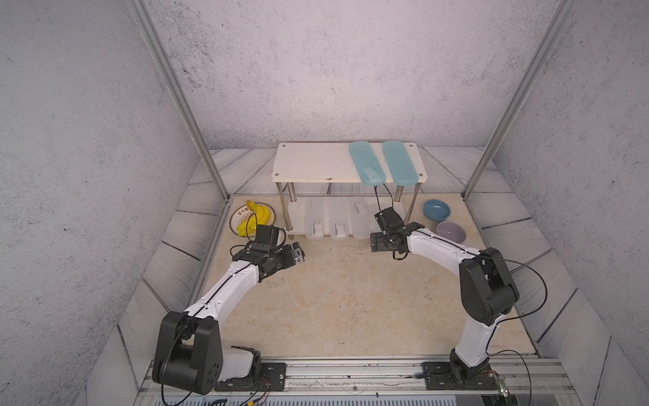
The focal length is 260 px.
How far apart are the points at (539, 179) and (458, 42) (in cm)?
51.0
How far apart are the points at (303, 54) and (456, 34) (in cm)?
47.5
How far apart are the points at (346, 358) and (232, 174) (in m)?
0.900
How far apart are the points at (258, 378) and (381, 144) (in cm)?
81.2
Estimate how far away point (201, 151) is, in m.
1.049
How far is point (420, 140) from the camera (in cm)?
105.7
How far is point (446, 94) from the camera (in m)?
0.918
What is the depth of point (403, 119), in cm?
98.6
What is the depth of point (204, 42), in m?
0.790
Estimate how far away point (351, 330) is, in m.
0.838
